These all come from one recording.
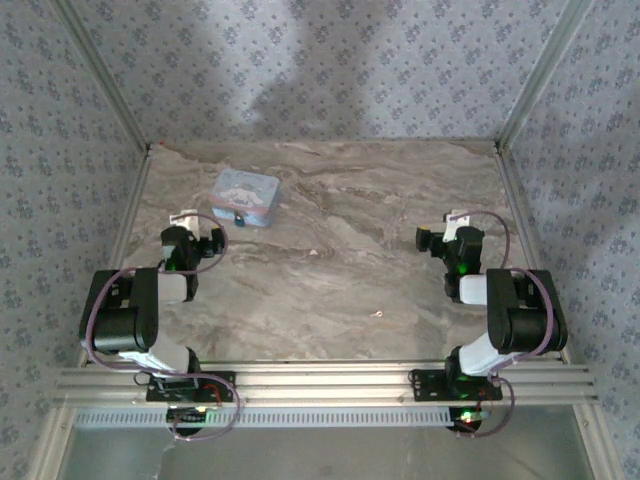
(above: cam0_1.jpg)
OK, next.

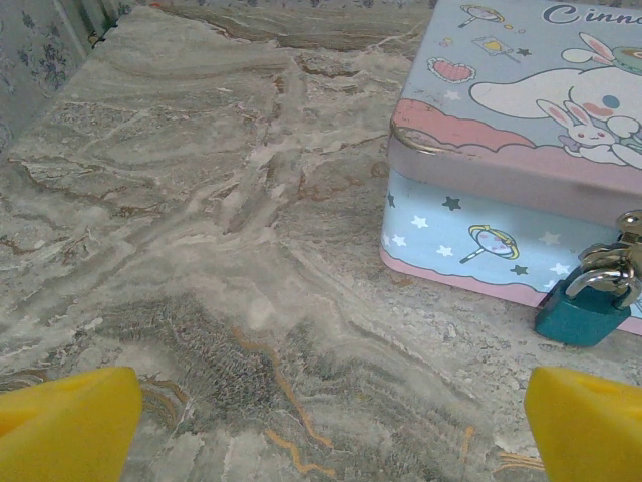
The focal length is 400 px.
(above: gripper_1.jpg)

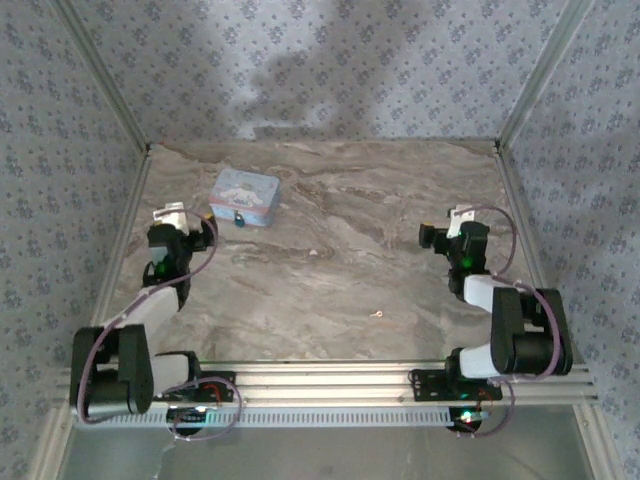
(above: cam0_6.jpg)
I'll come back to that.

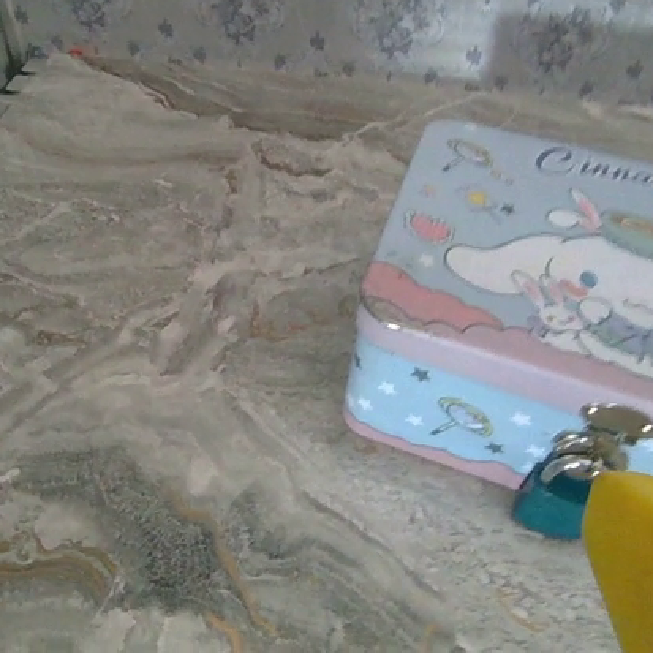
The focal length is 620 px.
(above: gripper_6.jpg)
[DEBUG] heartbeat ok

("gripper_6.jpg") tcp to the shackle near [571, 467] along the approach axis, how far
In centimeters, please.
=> 8.9
